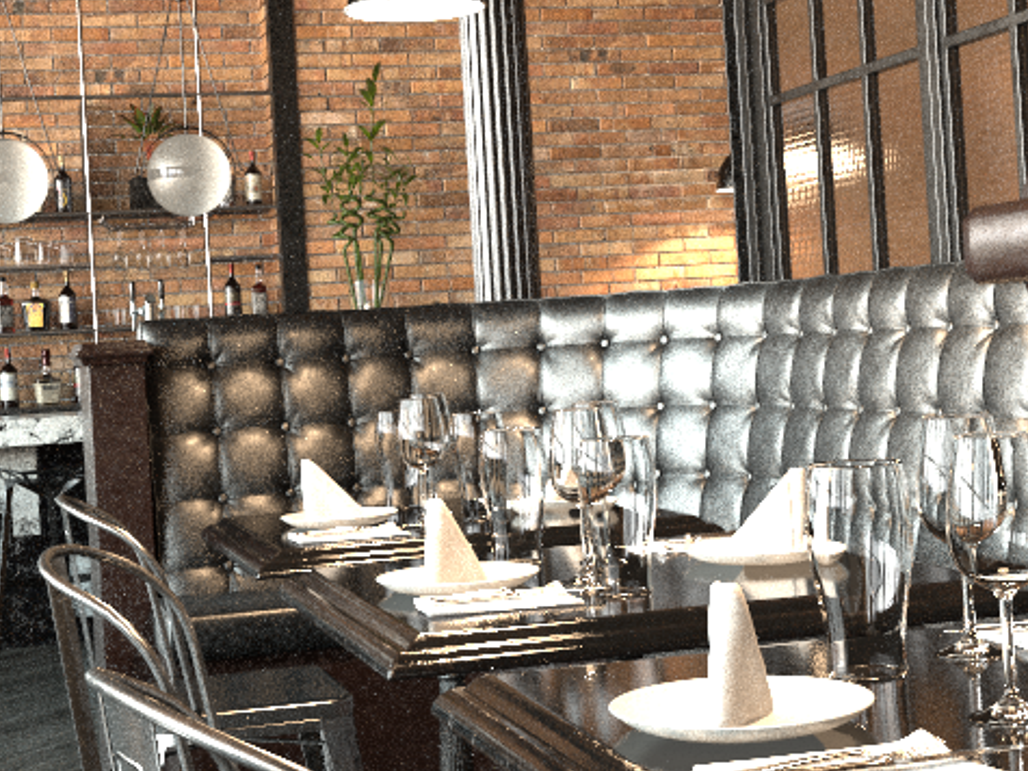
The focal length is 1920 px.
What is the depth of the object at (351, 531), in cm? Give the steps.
Edges: (285, 539), (399, 524)
Actual span ~ 21.3 cm
Span in pixels = sqrt((399 - 285)**2 + (539 - 524)**2) = 115 px
Distance from the camera = focal length * actual span / span in pixels = 1920 * 21.3 / 115 = 355.6 cm
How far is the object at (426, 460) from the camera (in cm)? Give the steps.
Edges: (420, 394), (420, 513)
Actual span ~ 24.3 cm
Span in pixels = 513 - 394 = 119 px
Distance from the camera = focal length * actual span / span in pixels = 1920 * 24.3 / 119 = 392.1 cm
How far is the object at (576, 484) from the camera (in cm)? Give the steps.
Edges: (572, 404), (595, 586)
Actual span ~ 25.8 cm
Span in pixels = sqrt((595 - 572)**2 + (586 - 404)**2) = 183 px
Distance from the camera = focal length * actual span / span in pixels = 1920 * 25.8 / 183 = 270.7 cm
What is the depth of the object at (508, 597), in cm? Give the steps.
Edges: (414, 607), (580, 592)
Actual span ~ 22.1 cm
Span in pixels = sqrt((580 - 414)**2 + (607 - 592)**2) = 167 px
Distance from the camera = focal length * actual span / span in pixels = 1920 * 22.1 / 167 = 254.1 cm
